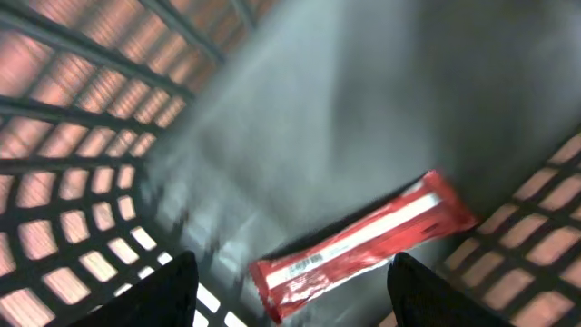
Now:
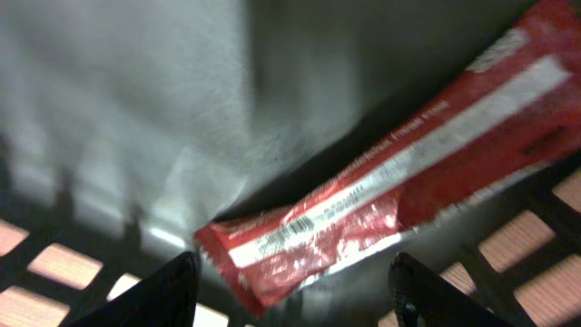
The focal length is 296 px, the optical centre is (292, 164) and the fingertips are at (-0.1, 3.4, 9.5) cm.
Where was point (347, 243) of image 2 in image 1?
[339, 271]
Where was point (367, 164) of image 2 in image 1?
[353, 229]
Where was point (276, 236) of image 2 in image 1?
[301, 264]
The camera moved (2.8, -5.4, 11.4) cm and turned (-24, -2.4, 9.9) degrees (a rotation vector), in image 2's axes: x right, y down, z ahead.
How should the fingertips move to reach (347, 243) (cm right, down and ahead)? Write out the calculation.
Match in image 1: (339, 271)
Lens distortion: small
Corrected for the turn = (339, 271) rotated by (24, 2.4, -9.9) degrees = (356, 133)
Parallax in y = 133 - 243 = -110 px
Pixels from centre = 133 - 164 = -31 px
Depth = (focal length · move down - pixels from centre · move ahead) / parallax = (296 · (-5.4) - (-31) · 11.4) / (-110) = (-1598.4 - (-353.4)) / (-110) = -1245 / (-110) = 11.3 cm
Right of the camera = (x - centre x) · depth / focal length = (347 - 292) · 11.3 / 296 = 2.1 cm
Down from the camera = (y - centre y) · depth / focal length = (243 - 164) · 11.3 / 296 = 3.0 cm
From the fingertips = (right, down, depth) - fingertips = (2.1, 3.0, 11.3) - (-0.1, 3.4, 9.5) = (2.2, -0.4, 1.8) cm
If I closed now, would that point be between the fingertips? no
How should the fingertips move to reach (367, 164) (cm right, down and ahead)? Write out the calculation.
Match in image 1: (353, 229)
Lens distortion: small
Corrected for the turn = (353, 229) rotated by (24, 2.4, -9.9) degrees = (366, 91)
Parallax in y = 91 - 164 = -73 px
Pixels from centre = 91 - 164 = -73 px
Depth = (focal length · move down - pixels from centre · move ahead) / parallax = (296 · (-5.4) - (-73) · 11.4) / (-73) = (-1598.4 - (-832.2)) / (-73) = -766.2 / (-73) = 10.5 cm
Right of the camera = (x - centre x) · depth / focal length = (367 - 292) · 10.5 / 296 = 2.7 cm
Down from the camera = (y - centre y) · depth / focal length = (164 - 164) · 10.5 / 296 = 0.0 cm
From the fingertips = (right, down, depth) - fingertips = (2.7, 0.0, 10.5) - (-0.1, 3.4, 9.5) = (2.8, -3.4, 1.0) cm
If I closed now, would that point be between the fingertips? no
